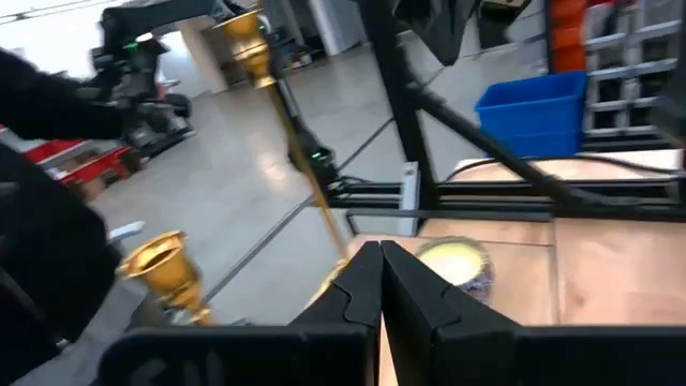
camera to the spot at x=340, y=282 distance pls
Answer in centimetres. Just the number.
7.5
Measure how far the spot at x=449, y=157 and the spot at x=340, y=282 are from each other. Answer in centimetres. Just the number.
249.1
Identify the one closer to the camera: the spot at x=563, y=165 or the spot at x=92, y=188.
spot at x=563, y=165
